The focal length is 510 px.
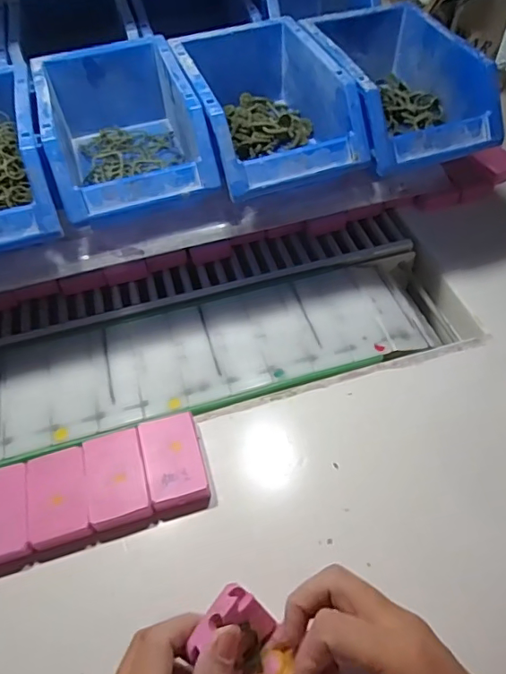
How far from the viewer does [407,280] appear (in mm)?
570

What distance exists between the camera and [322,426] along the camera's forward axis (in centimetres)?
43.1

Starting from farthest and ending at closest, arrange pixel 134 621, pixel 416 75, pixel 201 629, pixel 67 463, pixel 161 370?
pixel 416 75, pixel 161 370, pixel 67 463, pixel 134 621, pixel 201 629

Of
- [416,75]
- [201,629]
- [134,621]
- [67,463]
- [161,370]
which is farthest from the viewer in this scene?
[416,75]

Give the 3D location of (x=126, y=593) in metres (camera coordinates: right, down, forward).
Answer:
(-0.090, 0.184, 0.372)

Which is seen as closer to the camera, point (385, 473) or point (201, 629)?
point (201, 629)

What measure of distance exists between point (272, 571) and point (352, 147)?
13.31 inches

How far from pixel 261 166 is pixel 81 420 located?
0.257 metres

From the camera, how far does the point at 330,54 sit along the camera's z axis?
440 millimetres

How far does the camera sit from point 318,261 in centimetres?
54.9

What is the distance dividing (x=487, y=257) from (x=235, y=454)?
364 mm

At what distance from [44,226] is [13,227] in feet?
0.079

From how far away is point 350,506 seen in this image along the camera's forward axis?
1.282 feet

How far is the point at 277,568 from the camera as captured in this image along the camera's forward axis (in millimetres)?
374

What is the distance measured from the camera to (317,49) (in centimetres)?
44.8

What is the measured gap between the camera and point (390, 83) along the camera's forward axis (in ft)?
1.796

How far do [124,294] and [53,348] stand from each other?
0.093 metres

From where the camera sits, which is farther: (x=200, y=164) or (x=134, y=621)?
(x=200, y=164)

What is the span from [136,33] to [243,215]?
0.755 ft

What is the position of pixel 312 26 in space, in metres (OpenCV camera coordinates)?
(0.055, -0.288, 0.470)

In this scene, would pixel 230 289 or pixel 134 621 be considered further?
pixel 230 289

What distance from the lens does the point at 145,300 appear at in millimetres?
529

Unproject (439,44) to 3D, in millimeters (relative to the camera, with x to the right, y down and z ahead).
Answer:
(172, -271, 467)
